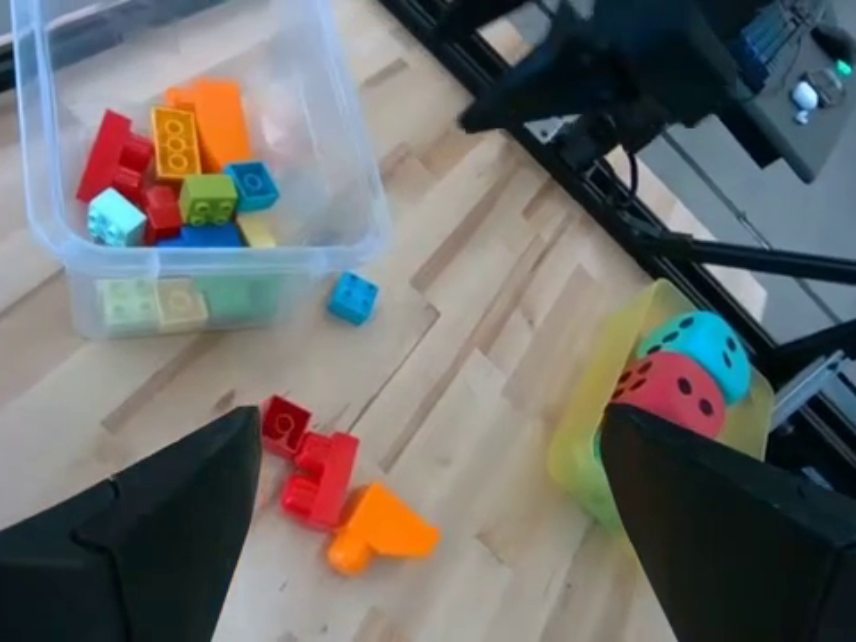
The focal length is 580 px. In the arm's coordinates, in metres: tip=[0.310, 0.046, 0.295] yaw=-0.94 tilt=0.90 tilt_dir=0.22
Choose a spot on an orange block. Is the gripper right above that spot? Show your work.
Orange block: at (386, 528)
Spot straight below the gripper: (176, 551)
Gap right in the picture ≈ 0.131 m
Gap up in the picture ≈ 0.018 m
Picture right, in the arm's axes = (cos(yaw), sin(yaw)) = (cos(-0.94), sin(-0.94)) = (0.590, -0.808)
Picture up, in the arm's axes = (-sin(yaw), cos(yaw)) = (0.808, 0.590)
Move = gap right · picture right + gap up · picture up = 0.131 · (0.590, -0.808) + 0.018 · (0.808, 0.590) = (0.092, -0.095) m
Target = tip + move = (0.310, 0.046) + (0.092, -0.095) = (0.402, -0.049) m
Length of the move = √(0.092² + (-0.095)²) = 0.132 m
Lined up (within 0.02 m)? 0.132 ≥ 0.02, so no
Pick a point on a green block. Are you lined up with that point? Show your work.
Green block: at (207, 202)
Spot straight below the gripper: (176, 551)
Gap right in the picture ≈ -0.023 m (measured parallel to the ground, though from here the point appears right of the landing spot)
Gap up in the picture ≈ 0.218 m
Picture right, in the arm's axes = (cos(yaw), sin(yaw)) = (cos(-0.94), sin(-0.94)) = (0.590, -0.808)
Picture up, in the arm's axes = (-sin(yaw), cos(yaw)) = (0.808, 0.590)
Move = gap right · picture right + gap up · picture up = -0.023 · (0.590, -0.808) + 0.218 · (0.808, 0.590) = (0.163, 0.147) m
Target = tip + move = (0.310, 0.046) + (0.163, 0.147) = (0.473, 0.193) m
Length of the move = √(0.163² + 0.147²) = 0.219 m
Lined up (within 0.02 m)? 0.219 ≥ 0.02, so no
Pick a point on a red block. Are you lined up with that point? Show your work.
Red block: at (314, 493)
Spot straight below the gripper: (176, 551)
Gap right in the picture ≈ 0.080 m
Gap up in the picture ≈ 0.038 m
Picture right, in the arm's axes = (cos(yaw), sin(yaw)) = (cos(-0.94), sin(-0.94)) = (0.590, -0.808)
Picture up, in the arm's axes = (-sin(yaw), cos(yaw)) = (0.808, 0.590)
Move = gap right · picture right + gap up · picture up = 0.080 · (0.590, -0.808) + 0.038 · (0.808, 0.590) = (0.078, -0.042) m
Target = tip + move = (0.310, 0.046) + (0.078, -0.042) = (0.388, 0.004) m
Length of the move = √(0.078² + (-0.042)²) = 0.089 m
Lined up (within 0.02 m)? 0.089 ≥ 0.02, so no
